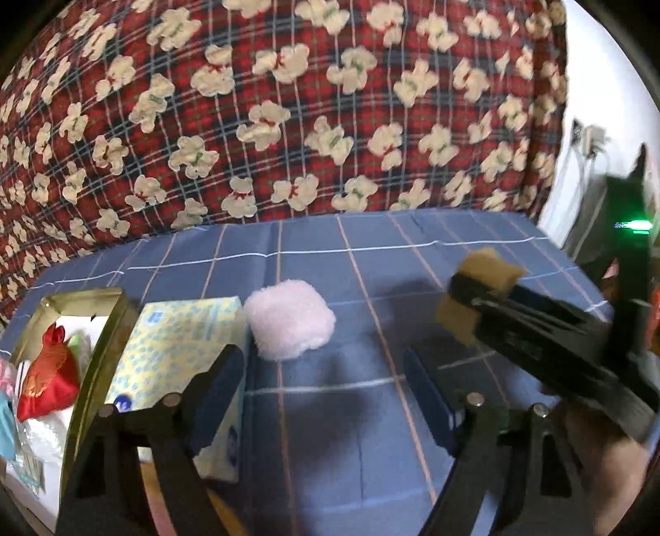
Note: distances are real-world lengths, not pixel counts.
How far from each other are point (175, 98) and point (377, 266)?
350 mm

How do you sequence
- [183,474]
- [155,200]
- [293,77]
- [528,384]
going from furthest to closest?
[155,200] → [293,77] → [528,384] → [183,474]

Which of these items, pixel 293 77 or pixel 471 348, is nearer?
pixel 471 348

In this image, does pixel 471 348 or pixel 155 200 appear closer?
pixel 471 348

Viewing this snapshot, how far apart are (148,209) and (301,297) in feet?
1.038

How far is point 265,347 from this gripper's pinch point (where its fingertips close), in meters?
0.065

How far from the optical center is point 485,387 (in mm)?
168

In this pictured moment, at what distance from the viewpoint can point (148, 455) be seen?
0.284 feet

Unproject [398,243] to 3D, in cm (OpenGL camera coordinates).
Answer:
(10.4, 5.4, -33.4)

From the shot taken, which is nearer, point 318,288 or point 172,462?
point 172,462

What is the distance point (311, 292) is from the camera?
22.2 centimetres

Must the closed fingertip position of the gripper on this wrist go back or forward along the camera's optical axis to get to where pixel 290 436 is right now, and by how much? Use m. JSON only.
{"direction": "forward", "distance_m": 0.019}

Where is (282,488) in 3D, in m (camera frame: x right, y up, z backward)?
(-0.026, -0.132, -0.120)

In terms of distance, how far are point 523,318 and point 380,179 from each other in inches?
13.51

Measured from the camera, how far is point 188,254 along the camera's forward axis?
323 millimetres

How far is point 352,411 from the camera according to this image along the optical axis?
6.49 inches

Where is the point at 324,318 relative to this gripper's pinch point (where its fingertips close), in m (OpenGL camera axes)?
(0.001, 0.006, -0.072)

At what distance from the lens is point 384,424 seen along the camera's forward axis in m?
0.155

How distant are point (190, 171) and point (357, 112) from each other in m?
0.256

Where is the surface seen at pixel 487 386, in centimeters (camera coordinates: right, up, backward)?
(14.0, -8.9, -16.7)

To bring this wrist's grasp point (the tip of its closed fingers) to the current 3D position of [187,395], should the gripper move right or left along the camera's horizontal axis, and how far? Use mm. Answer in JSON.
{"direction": "left", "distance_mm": 44}

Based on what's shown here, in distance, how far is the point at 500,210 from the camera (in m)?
0.436

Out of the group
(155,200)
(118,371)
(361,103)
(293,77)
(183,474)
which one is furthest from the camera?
(155,200)

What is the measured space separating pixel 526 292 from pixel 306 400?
0.639ft

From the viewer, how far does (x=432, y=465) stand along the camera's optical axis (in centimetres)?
12.7

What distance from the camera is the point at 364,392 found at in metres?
0.176

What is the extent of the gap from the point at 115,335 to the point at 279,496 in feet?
0.620
